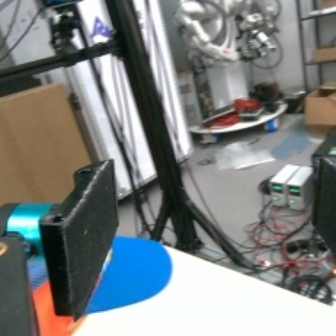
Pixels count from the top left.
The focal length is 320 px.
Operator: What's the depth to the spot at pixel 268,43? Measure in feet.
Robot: approximately 8.9ft
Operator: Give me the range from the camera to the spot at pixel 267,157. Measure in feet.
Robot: approximately 7.7ft
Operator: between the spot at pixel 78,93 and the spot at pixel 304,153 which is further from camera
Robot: the spot at pixel 304,153
